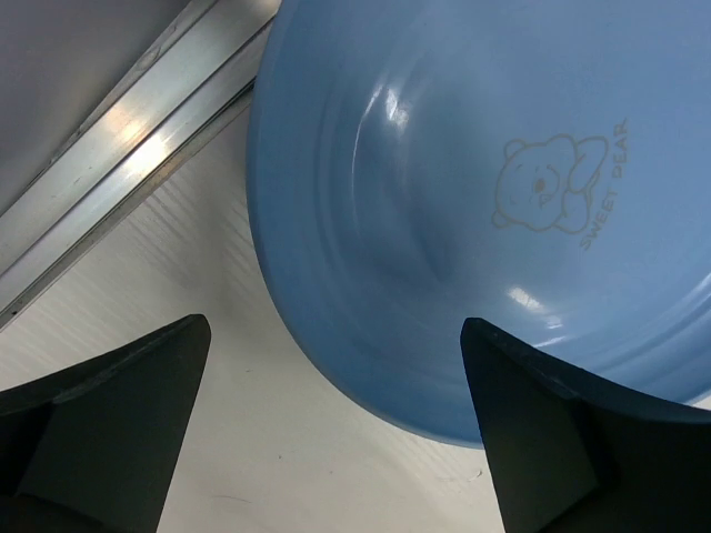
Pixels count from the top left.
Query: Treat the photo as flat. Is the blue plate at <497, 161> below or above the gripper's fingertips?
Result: above
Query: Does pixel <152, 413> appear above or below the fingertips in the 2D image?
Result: below
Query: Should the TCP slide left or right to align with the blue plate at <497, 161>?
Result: right
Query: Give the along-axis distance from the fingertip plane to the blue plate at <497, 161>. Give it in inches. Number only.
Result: 1.6
